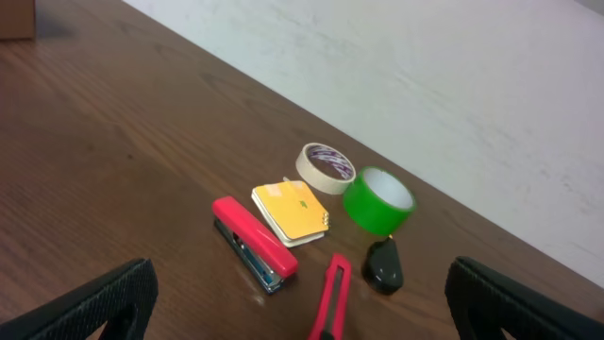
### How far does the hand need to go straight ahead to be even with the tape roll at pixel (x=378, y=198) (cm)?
26.3 centimetres

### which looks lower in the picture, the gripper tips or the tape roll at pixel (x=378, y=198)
the gripper tips

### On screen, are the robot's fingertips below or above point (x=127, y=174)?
below

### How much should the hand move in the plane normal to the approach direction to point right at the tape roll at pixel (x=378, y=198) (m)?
0.098 metres to the right, then 0.122 metres down

